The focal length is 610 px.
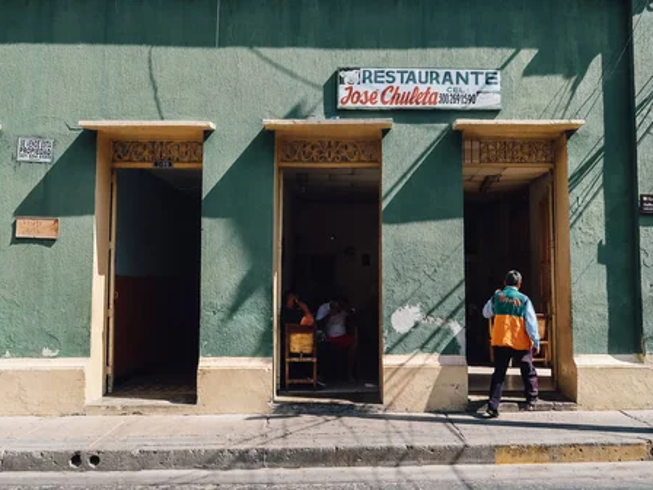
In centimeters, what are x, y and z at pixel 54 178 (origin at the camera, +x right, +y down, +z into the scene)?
(-330, -81, 759)

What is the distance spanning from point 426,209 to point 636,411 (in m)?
3.47

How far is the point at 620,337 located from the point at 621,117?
277 cm

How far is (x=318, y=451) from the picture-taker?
583 centimetres

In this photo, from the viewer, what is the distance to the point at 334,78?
7.61 m

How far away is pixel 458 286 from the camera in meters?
7.36

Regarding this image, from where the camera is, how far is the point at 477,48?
24.9ft

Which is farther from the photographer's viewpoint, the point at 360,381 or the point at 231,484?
the point at 360,381

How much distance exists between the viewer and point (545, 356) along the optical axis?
8.46m

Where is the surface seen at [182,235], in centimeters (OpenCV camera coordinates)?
(-290, -19, 1249)

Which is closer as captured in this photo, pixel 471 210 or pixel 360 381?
pixel 360 381

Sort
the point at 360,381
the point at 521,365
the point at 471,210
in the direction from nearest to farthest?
the point at 521,365, the point at 360,381, the point at 471,210

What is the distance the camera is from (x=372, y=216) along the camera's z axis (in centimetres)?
1463

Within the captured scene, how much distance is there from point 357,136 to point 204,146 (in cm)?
190

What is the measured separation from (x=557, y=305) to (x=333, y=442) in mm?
3658

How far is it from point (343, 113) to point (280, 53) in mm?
1093

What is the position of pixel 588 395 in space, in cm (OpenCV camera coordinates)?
(314, 181, 712)

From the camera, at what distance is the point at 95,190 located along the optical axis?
7.58 metres

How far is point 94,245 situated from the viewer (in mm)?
7544

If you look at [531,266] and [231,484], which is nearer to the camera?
[231,484]

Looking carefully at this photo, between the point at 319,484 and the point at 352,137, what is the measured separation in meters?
4.24

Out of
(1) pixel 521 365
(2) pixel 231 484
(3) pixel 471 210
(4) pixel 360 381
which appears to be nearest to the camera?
(2) pixel 231 484

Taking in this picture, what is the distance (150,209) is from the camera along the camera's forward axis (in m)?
10.2
